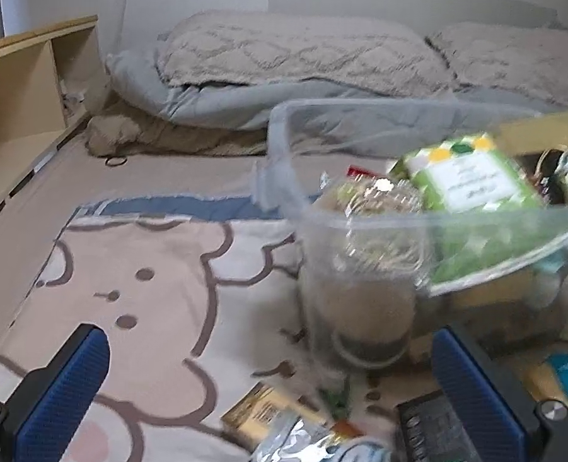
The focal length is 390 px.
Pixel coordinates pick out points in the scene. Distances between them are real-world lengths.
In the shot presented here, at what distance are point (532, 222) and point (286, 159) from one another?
0.667 feet

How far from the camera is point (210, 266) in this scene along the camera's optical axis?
19.36 inches

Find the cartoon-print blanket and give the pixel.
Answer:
[144,290]

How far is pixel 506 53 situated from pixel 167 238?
38.09 inches

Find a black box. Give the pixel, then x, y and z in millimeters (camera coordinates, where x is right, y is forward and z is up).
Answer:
[444,461], at (116, 225, -165)

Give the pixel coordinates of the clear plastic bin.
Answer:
[447,226]

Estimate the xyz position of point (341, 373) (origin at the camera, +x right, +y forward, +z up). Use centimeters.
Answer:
(5.7, 35.9, -13.9)

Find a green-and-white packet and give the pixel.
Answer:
(466, 178)

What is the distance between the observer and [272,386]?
1.152ft

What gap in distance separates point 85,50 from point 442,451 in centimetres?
134.6

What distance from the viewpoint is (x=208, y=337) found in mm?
402

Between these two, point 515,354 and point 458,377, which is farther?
point 515,354

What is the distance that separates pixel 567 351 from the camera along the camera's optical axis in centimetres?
34.7

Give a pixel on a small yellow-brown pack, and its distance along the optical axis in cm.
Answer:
(261, 409), 30.3 cm

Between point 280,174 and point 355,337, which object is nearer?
point 280,174

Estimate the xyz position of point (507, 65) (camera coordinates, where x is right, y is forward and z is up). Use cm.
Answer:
(59.5, 83.3, 42.8)

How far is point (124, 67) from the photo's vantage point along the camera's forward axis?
685 mm

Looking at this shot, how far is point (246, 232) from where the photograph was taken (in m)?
0.537

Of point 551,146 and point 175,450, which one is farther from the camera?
point 551,146

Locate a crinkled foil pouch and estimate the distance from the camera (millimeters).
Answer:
[292,454], 261 millimeters

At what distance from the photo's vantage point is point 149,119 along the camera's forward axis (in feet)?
2.498

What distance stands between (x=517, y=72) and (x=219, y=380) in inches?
39.46

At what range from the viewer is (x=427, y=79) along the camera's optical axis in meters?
0.799
